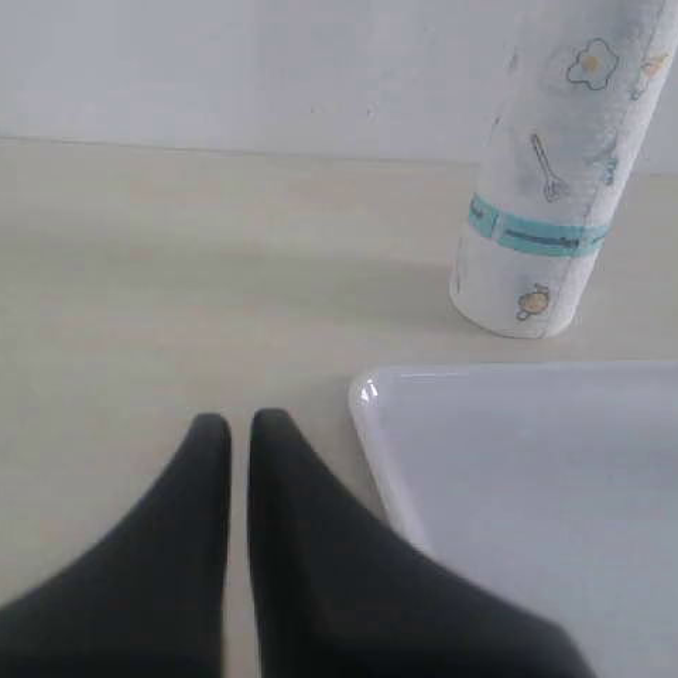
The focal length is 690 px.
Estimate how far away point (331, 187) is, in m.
0.613
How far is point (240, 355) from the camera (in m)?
0.406
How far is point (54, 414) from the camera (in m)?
0.356
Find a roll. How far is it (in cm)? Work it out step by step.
Position in the image: (554, 171)
Opposite edges: (491, 128), (627, 179)
Size in pixels = sqrt((627 - 491)^2 + (179 - 128)^2) = 145 px
Physical size: about 8.1 cm
Depth = focal length * physical size / size in pixels = 690 * 8.1 / 145 = 38.5 cm
